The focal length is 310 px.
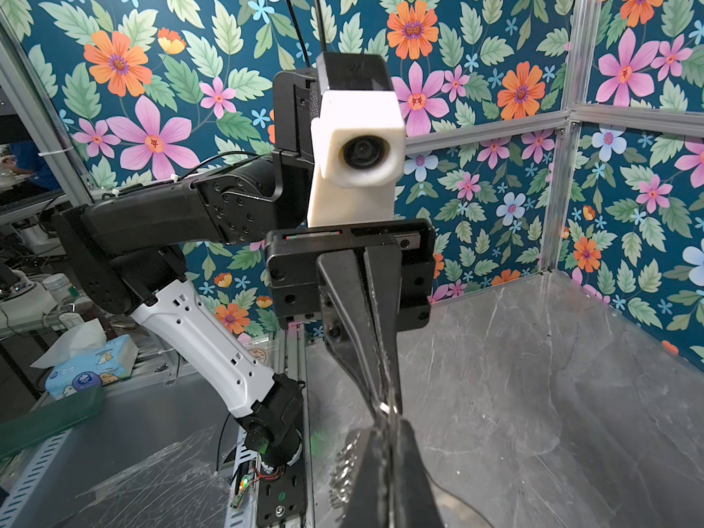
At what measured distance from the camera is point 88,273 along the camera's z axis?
381mm

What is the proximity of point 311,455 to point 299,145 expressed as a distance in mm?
499

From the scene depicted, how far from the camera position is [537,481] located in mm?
433

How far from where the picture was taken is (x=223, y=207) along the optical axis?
0.885 feet

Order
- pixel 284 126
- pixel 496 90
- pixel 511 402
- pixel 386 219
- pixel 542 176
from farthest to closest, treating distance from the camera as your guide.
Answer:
1. pixel 542 176
2. pixel 496 90
3. pixel 511 402
4. pixel 284 126
5. pixel 386 219

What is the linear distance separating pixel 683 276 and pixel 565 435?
377mm

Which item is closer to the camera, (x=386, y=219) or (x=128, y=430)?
(x=386, y=219)

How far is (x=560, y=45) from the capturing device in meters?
0.631

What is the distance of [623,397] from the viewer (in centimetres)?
49.7

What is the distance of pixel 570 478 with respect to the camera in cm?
42.5

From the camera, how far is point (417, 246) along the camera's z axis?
0.646 feet

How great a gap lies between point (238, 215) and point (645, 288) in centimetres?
80.2

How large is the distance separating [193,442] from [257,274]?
32.7cm

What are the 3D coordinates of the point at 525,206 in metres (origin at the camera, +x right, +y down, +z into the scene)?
(0.478, -0.148, 0.799)

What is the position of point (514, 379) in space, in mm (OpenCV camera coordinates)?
(319, 211, 577)

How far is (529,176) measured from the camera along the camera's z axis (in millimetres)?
762

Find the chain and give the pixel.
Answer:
(344, 467)

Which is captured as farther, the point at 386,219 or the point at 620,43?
the point at 620,43
